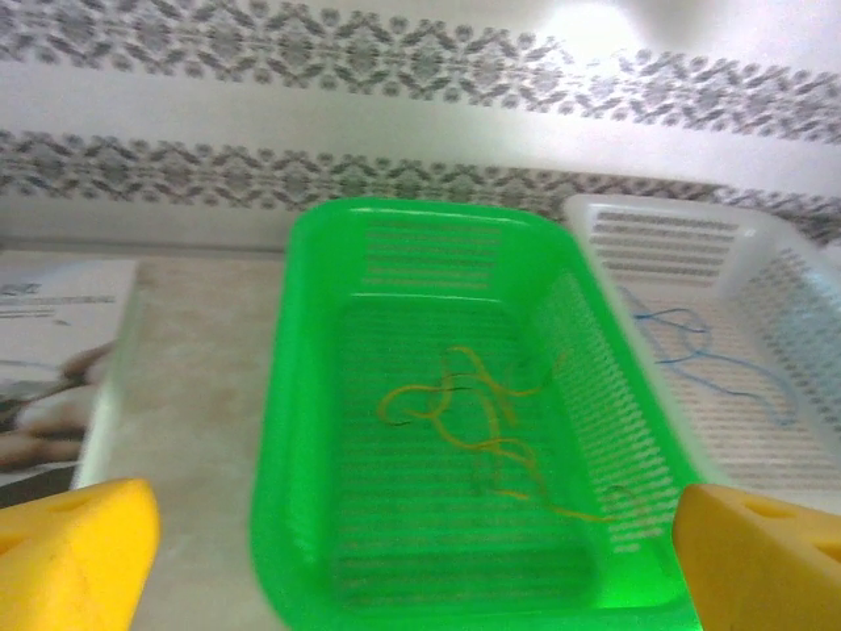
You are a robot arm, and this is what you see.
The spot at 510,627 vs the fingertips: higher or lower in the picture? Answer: Lower
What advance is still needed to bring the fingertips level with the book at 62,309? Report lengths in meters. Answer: Around 0.301 meters
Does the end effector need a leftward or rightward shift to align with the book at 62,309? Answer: Left
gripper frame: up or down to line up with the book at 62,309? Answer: Down
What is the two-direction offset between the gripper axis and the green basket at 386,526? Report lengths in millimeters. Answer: Left by 19 millimeters, down by 212 millimeters
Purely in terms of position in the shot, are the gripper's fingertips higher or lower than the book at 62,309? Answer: Lower
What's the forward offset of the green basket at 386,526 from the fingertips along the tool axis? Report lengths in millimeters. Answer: Around 188 millimeters
